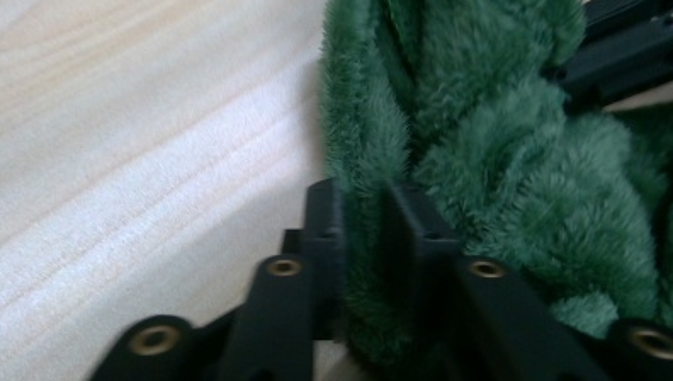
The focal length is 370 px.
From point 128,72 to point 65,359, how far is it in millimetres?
84

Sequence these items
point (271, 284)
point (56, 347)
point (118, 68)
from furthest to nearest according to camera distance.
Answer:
point (118, 68) → point (56, 347) → point (271, 284)

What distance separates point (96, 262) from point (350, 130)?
77 mm

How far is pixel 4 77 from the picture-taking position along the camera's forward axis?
0.105m

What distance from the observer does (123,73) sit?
115 millimetres

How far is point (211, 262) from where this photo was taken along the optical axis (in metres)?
0.105

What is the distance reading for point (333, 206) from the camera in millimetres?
86

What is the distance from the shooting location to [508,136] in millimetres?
93

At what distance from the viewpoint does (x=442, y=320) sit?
2.99 inches

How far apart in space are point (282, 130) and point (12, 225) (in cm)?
7.9

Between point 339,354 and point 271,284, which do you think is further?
point 339,354

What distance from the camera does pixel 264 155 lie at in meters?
0.119

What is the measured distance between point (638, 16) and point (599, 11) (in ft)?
0.059

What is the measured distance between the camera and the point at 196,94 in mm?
119

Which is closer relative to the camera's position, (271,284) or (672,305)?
(271,284)

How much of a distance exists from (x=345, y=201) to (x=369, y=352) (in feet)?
0.122

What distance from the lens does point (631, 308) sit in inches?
3.87

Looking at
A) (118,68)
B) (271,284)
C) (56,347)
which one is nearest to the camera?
(271,284)

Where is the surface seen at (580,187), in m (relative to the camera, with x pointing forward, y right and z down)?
(0.094, 0.062, -0.001)

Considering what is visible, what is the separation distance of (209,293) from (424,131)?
74 mm

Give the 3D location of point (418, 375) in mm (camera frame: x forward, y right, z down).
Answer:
(83, 18, 41)

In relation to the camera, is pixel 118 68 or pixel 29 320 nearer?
pixel 29 320

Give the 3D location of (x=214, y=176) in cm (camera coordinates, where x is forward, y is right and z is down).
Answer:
(11.3, -3.7, -0.4)
